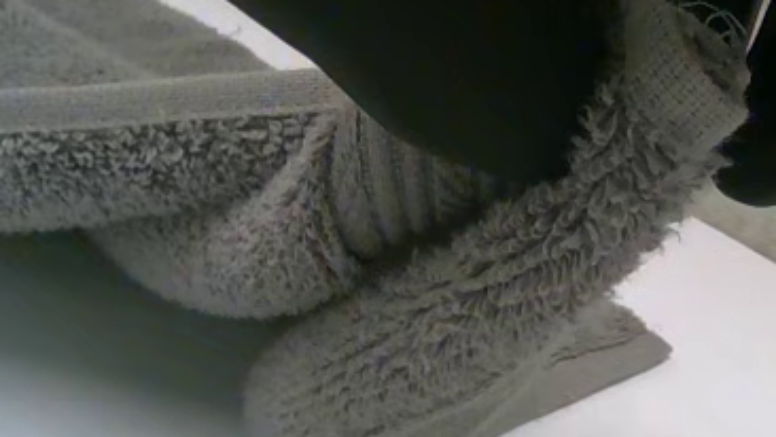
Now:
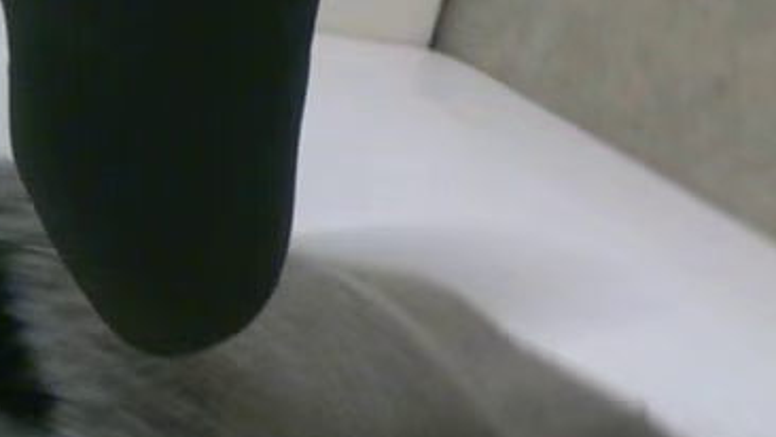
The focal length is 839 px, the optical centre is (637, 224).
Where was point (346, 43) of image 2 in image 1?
out of view
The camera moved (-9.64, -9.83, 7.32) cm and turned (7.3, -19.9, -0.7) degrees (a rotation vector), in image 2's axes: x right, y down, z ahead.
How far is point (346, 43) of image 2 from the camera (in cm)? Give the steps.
In image 1: out of view, so can't triangulate
Depth ≈ 82.7 cm
